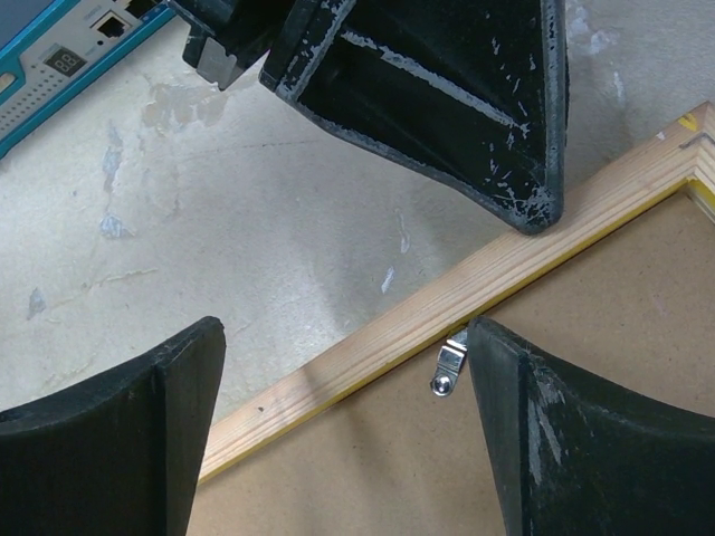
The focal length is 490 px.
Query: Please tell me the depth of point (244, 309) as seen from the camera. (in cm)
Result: 20.7 centimetres
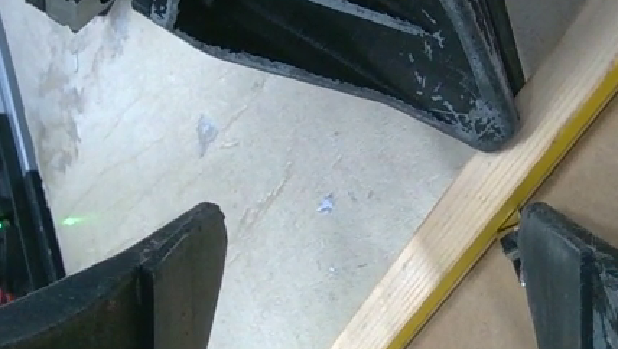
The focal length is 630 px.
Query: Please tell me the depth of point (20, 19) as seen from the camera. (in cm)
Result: 48.3 centimetres
